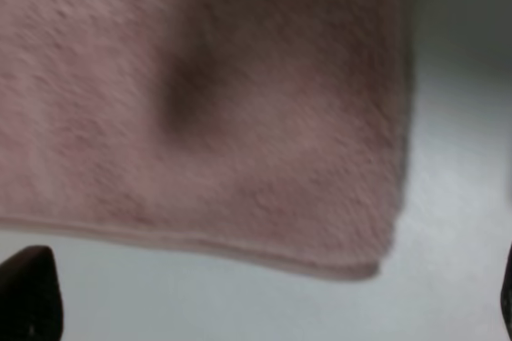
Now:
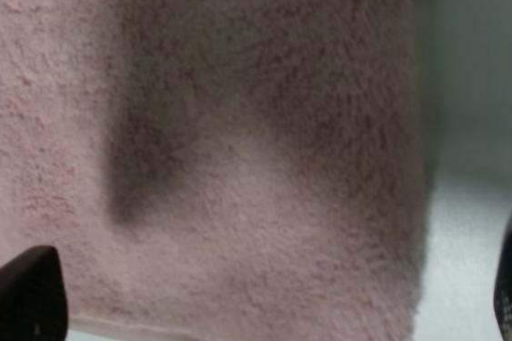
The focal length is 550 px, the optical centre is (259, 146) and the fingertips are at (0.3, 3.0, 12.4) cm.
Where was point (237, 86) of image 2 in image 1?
[250, 17]
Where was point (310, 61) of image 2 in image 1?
out of view
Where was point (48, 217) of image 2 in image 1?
[82, 138]
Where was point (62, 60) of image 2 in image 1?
out of view
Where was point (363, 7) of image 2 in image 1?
out of view
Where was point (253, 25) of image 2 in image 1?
out of view
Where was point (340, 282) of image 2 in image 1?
[334, 185]
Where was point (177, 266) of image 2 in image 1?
[195, 180]
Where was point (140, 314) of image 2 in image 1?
[161, 223]
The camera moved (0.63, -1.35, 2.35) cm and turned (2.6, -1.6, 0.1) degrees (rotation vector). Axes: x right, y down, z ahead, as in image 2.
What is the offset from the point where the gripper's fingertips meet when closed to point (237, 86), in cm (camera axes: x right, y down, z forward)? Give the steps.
Same point in image 1: (250, 17)
Lens distortion: small
With the camera's turn undone = (250, 17) rotated by (-2.6, 1.6, -0.1) degrees = (265, 43)
Shift in y = 43 - 86 = -43 px
Pixels from centre = 43 - 146 = -103 px
Depth = (focal length · move down - pixels from centre · move ahead) / shift = (550 · (-1.35) - (-103) · 2.35) / (-43) = (-742.5 - (-242.05)) / (-43) = -500.45 / (-43) = 11.6 cm
Right of the camera = (x - centre x) · depth / focal length = (237 - 259) · 11.6 / 550 = -0.5 cm
Down from the camera = (y - centre y) · depth / focal length = (86 - 146) · 11.6 / 550 = -1.3 cm
From the fingertips = (right, down, depth) - fingertips = (-0.5, -1.3, 11.6) - (0.3, 3.0, 12.4) = (-0.8, -4.3, -0.8) cm
Between the fingers? no
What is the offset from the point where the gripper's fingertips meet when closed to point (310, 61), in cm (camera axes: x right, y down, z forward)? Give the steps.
Same point in image 1: out of view, so can't triangulate
Estimated depth ≈ 11.5 cm
Right of the camera = (x - centre x) · depth / focal length = (310 - 259) · 11.5 / 550 = 1.1 cm
Down from the camera = (y - centre y) · depth / focal length = (61 - 146) · 11.5 / 550 = -1.8 cm
From the fingertips = (right, down, depth) - fingertips = (1.1, -1.8, 11.5) - (0.3, 3.0, 12.4) = (0.8, -4.8, -0.9) cm
Between the fingers? no
